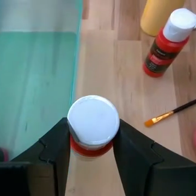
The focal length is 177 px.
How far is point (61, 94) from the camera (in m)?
0.267
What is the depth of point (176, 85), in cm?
25.5
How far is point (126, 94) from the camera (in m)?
0.258
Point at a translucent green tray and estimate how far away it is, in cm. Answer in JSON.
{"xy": [32, 81], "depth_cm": 27.8}
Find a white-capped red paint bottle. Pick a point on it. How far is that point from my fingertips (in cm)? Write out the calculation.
Where the fingertips would meet: at (92, 130), depth ~ 11.0 cm
White-capped red paint bottle: at (91, 122), depth ~ 8.8 cm
Forward = object depth - fingertip depth = 8.8 - 11.0 = -2.2 cm
Right of the fingertips ~ -0.2 cm
Down from the fingertips ~ -0.7 cm
Distance = sqrt(forward**2 + right**2 + down**2) = sqrt((-2.2)**2 + (-0.2)**2 + (-0.7)**2) = 2.3 cm
